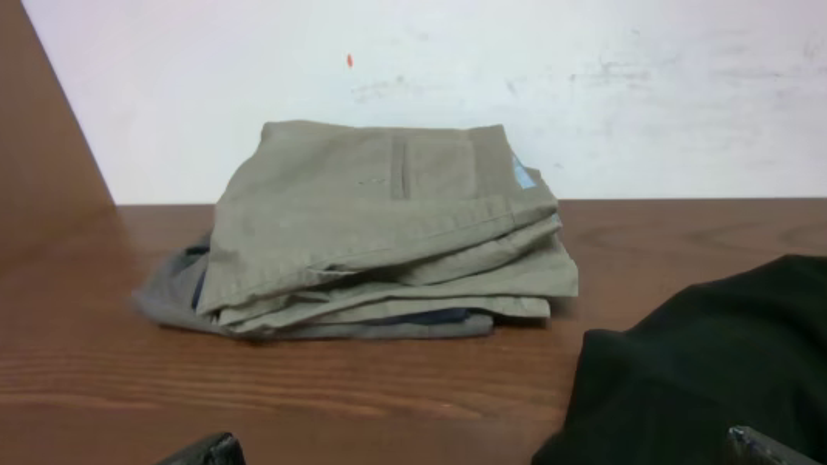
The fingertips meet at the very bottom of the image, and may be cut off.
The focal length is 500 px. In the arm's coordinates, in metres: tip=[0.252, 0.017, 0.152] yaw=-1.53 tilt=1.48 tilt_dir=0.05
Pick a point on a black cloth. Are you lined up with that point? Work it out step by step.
Black cloth: at (812, 348)
Going straight down, the gripper lands: below the image
Error right in the image ≈ 0.188 m
Error up in the image ≈ 0.160 m
Image right, in the arm's axes = (cos(yaw), sin(yaw)) = (cos(-1.53), sin(-1.53)) = (0.041, -0.999)
Image up, in the arm's axes = (-sin(yaw), cos(yaw)) = (0.999, 0.041)
Move = error right × image right + error up × image up = 0.188 × (0.041, -0.999) + 0.160 × (0.999, 0.041) = (0.168, -0.181) m
New position = tip + move = (0.252, 0.017) + (0.168, -0.181) = (0.420, -0.164) m
Length of the move = √(0.168² + (-0.181)²) = 0.247 m
Lined up (within 0.02 m)? 0.247 ≥ 0.02, so no
